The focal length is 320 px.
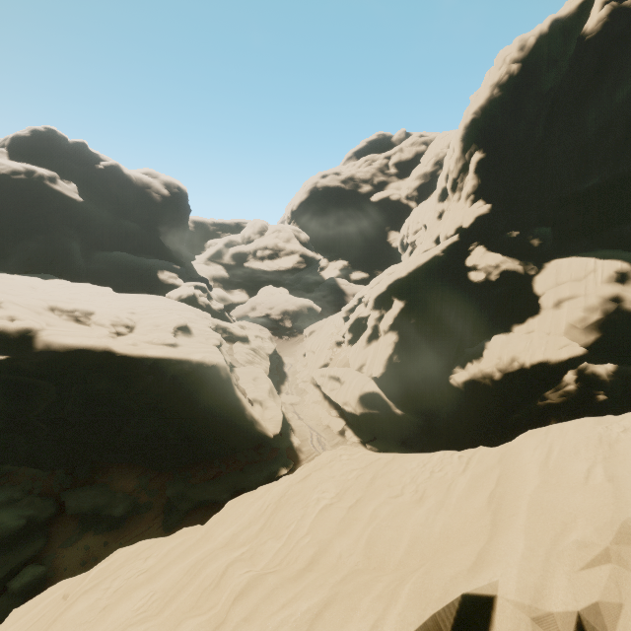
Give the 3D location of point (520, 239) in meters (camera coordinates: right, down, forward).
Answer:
(20.50, -7.66, 31.61)

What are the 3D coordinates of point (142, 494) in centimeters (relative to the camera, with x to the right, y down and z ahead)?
(-1315, 1360, 2398)

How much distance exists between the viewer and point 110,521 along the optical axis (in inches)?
890

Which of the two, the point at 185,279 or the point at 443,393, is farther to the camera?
the point at 185,279

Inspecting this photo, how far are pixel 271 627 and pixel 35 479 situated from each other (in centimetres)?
2944

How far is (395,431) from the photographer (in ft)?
106

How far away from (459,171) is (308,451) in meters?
35.7

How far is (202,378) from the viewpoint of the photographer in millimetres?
27250

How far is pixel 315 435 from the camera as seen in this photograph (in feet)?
109

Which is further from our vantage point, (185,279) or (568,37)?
(185,279)

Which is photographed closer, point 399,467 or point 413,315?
point 399,467

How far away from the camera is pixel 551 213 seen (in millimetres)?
32750

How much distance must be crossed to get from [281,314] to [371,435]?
3737cm

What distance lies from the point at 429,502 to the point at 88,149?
84.5 meters

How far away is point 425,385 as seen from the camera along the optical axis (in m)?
31.3

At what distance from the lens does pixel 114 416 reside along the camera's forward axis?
23.8 meters

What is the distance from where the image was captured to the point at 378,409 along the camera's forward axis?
32.4 meters

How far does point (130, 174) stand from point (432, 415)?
7524 centimetres

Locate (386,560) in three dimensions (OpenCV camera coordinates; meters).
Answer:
(1.74, 5.97, 7.69)

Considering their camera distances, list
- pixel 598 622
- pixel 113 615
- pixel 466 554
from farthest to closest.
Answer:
pixel 113 615 > pixel 466 554 > pixel 598 622

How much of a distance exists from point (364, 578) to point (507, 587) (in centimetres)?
309

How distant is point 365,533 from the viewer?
28.2ft

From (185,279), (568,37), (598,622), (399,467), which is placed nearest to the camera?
(598,622)
